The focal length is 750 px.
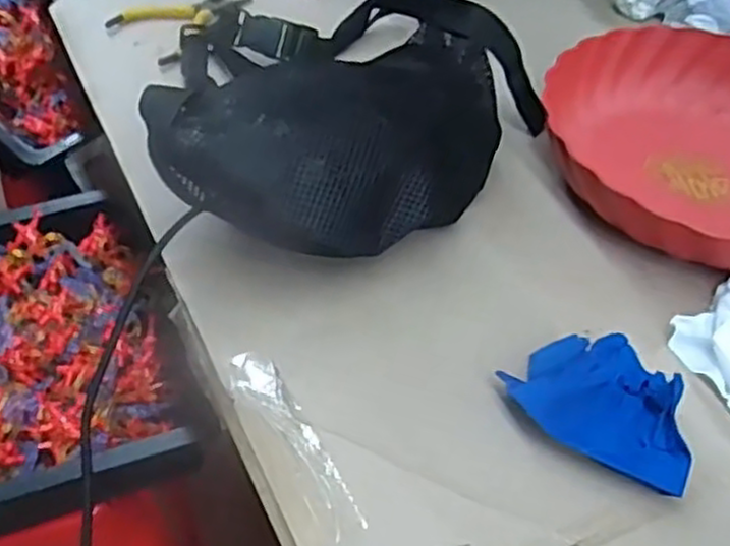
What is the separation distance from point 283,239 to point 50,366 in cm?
32.4

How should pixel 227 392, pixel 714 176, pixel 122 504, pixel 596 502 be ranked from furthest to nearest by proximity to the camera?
1. pixel 122 504
2. pixel 714 176
3. pixel 227 392
4. pixel 596 502

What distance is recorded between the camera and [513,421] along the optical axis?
1.381ft

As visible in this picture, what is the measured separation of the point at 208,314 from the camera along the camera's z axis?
1.523ft

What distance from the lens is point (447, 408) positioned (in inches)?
17.08

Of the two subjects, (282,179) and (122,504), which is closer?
(282,179)

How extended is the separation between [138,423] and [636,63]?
509 mm

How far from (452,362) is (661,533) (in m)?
0.146

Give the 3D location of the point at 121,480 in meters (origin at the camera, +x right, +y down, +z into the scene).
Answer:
(-0.206, 0.176, 0.614)

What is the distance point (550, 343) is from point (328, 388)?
0.445ft

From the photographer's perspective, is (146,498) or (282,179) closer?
(282,179)

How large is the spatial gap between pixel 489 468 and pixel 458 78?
266 mm

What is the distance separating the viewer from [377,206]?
0.455 meters

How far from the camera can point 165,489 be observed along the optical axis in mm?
688

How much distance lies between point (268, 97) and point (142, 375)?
0.299 meters

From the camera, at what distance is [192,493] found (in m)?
0.688

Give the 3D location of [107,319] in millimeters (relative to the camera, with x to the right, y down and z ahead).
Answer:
(-239, 44, 683)

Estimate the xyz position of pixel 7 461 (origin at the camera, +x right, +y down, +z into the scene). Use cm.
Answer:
(-29.0, 15.3, 58.6)

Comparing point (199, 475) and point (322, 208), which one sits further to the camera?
point (199, 475)

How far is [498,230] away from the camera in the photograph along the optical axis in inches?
20.55

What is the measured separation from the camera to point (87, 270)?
0.730m

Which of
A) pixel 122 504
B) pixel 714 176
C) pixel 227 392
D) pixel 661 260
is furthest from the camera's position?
pixel 122 504

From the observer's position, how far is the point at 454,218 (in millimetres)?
524
